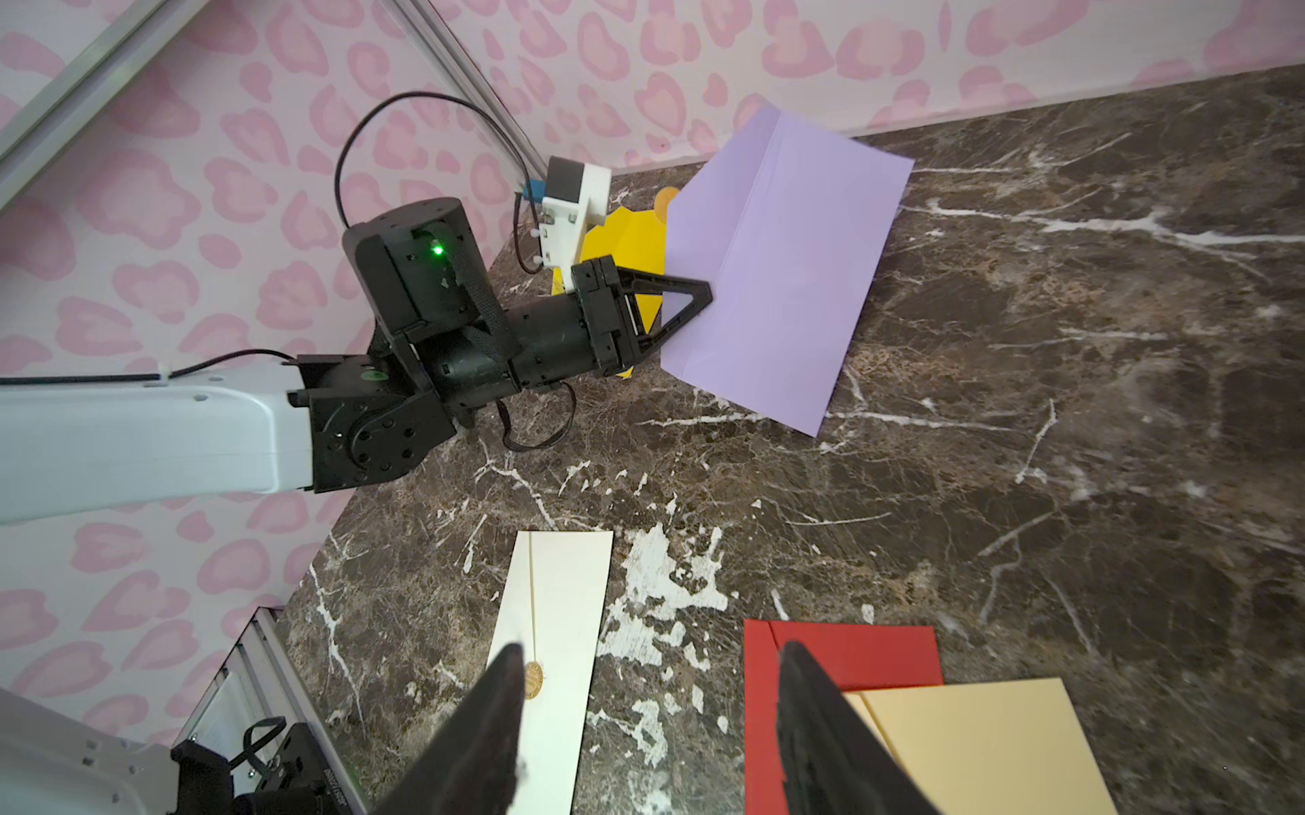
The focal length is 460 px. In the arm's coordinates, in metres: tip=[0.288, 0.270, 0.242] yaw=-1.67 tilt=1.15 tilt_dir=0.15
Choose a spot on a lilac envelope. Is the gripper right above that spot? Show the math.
Lilac envelope: at (781, 216)
Going straight down, the gripper lands at: (844, 727)
Error right in the picture ≈ 0.041 m, ignoring height (the point only appears left of the landing spot because of the viewpoint)
Error up in the picture ≈ 0.309 m
Picture right, in the arm's axes = (cos(yaw), sin(yaw)) = (cos(-1.67), sin(-1.67)) = (-0.099, -0.995)
Picture up, in the arm's axes = (-sin(yaw), cos(yaw)) = (0.995, -0.099)
Move = error right * picture right + error up * picture up = 0.041 * (-0.099, -0.995) + 0.309 * (0.995, -0.099) = (0.303, -0.071) m
New position = tip + move = (0.288, 0.270) + (0.303, -0.071) = (0.591, 0.199) m
Distance to move = sqrt(0.303^2 + (-0.071)^2) = 0.311 m
Lined up (within 0.02 m)? 0.311 >= 0.02, so no
